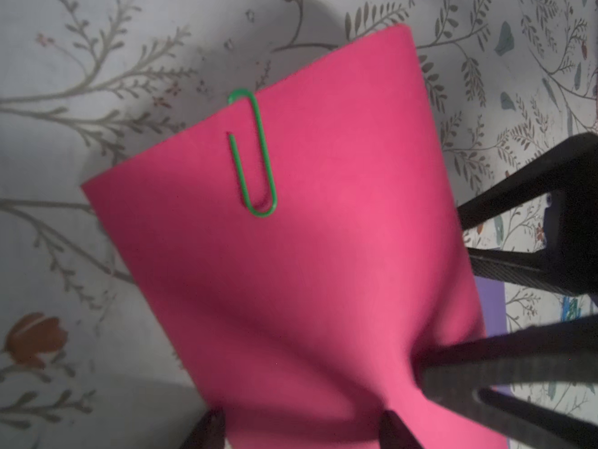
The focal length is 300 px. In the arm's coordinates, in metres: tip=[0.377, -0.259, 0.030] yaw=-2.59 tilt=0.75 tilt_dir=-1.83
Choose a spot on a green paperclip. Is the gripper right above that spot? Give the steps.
Green paperclip: pixel (253, 157)
Spot straight below the gripper: (298, 425)
Offset right in the image ≈ -0.019 m
Offset up in the image ≈ 0.075 m
Image right, in the arm's axes = (cos(yaw), sin(yaw)) = (cos(-2.59), sin(-2.59)) = (-0.852, -0.524)
Image up, in the arm's axes = (-sin(yaw), cos(yaw)) = (0.524, -0.852)
Move = offset right · image right + offset up · image up = -0.019 · (-0.852, -0.524) + 0.075 · (0.524, -0.852) = (0.055, -0.054) m
Target = tip + move = (0.377, -0.259) + (0.055, -0.054) = (0.432, -0.313) m
Length of the move = √(0.055² + (-0.054)²) = 0.077 m
Lined up (within 0.02 m)? 0.077 ≥ 0.02, so no
